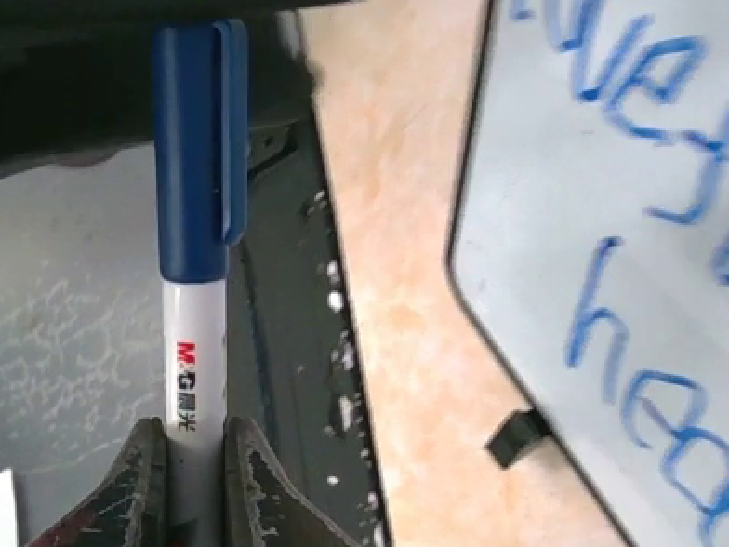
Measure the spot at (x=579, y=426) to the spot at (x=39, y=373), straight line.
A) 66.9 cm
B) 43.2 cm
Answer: B
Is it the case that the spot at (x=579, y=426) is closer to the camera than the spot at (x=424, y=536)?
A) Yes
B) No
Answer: A
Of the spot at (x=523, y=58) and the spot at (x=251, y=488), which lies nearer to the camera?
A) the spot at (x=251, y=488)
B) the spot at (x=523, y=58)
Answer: A
